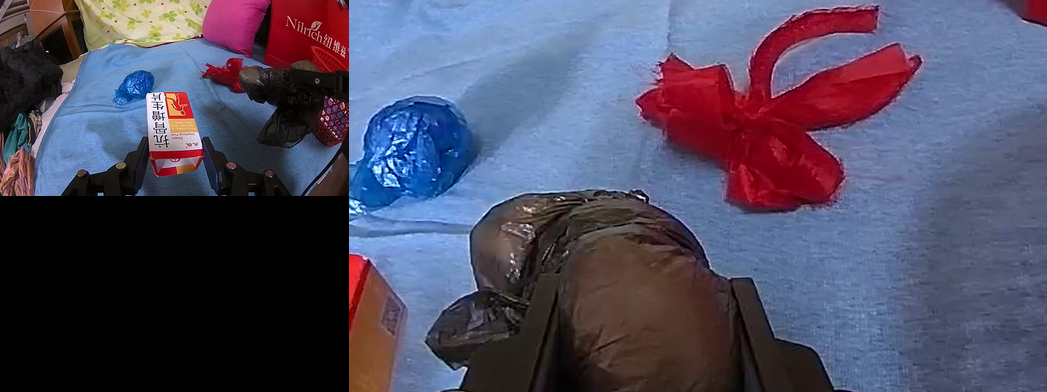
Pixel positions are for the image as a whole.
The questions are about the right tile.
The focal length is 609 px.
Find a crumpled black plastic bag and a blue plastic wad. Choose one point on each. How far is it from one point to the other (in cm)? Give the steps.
Crumpled black plastic bag: at (639, 353), depth ≈ 9.9 cm
Blue plastic wad: at (409, 153), depth ≈ 35.9 cm
Offset across the image ≈ 14.4 cm
Depth offset = 35.9 - 9.9 = 26.0 cm
Distance = √(offset across the image² + depth offset²) = √(14.4² + 26.0²) = 29.7 cm
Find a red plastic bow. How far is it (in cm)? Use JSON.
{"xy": [757, 117], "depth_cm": 29.3}
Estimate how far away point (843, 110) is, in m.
0.313
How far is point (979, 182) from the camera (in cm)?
25.3
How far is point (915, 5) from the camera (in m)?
0.373
